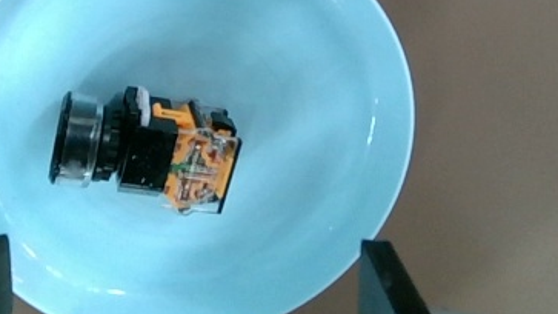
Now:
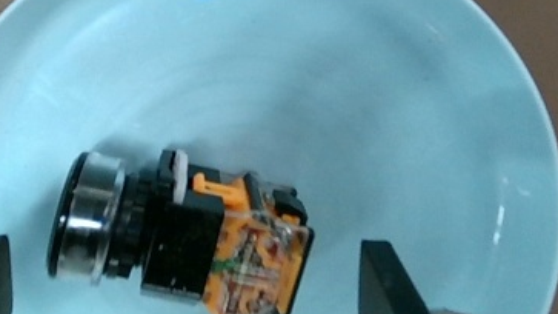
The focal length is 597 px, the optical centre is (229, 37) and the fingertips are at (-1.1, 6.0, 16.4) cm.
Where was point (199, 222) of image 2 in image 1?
[160, 138]
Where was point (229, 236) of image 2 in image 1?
[182, 147]
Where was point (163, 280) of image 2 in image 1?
[136, 180]
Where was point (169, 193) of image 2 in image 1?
[138, 119]
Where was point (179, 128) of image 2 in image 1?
[137, 68]
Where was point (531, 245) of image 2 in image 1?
[392, 145]
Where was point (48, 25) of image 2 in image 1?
out of view
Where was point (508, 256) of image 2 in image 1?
[376, 152]
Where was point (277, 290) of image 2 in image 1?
[216, 181]
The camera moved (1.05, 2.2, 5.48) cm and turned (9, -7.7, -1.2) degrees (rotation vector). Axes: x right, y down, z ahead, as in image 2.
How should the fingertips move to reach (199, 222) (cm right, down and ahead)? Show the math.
In image 1: (160, 138)
Lens distortion: small
Without the rotation = (160, 138) rotated by (-9, 7.7, 1.2) degrees = (236, 236)
Disparity in x = 236 - 199 = 37 px
Pixels from centre = 236 - 229 = 7 px
Depth = (focal length * move right - pixels from centre * move ahead) / disparity = (597 * 1.05 - 7 * 5.48) / 37 = (626.85 - 38.36) / 37 = 588.49 / 37 = 15.9 cm
Right of the camera = (x - centre x) * depth / focal length = (199 - 229) * 15.9 / 597 = -0.8 cm
Down from the camera = (y - centre y) * depth / focal length = (222 - 37) * 15.9 / 597 = 4.9 cm
From the fingertips = (right, down, depth) - fingertips = (-0.8, 4.9, 15.9) - (-1.1, 6.0, 16.4) = (0.3, -1.1, -0.5) cm
Between the fingers? maybe
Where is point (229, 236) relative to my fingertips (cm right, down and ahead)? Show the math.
In image 1: (182, 147)
Lens distortion: small
Without the rotation = (182, 147) rotated by (-9, 7.7, 1.2) degrees = (259, 247)
Disparity in x = 259 - 229 = 30 px
Pixels from centre = 259 - 229 = 30 px
Depth = (focal length * move right - pixels from centre * move ahead) / disparity = (597 * 1.05 - 30 * 5.48) / 30 = (626.85 - 164.4) / 30 = 462.45 / 30 = 15.4 cm
Right of the camera = (x - centre x) * depth / focal length = (229 - 229) * 15.4 / 597 = 0.0 cm
Down from the camera = (y - centre y) * depth / focal length = (236 - 37) * 15.4 / 597 = 5.1 cm
From the fingertips = (right, down, depth) - fingertips = (0.0, 5.1, 15.4) - (-1.1, 6.0, 16.4) = (1.1, -0.9, -1.0) cm
Between the fingers? yes
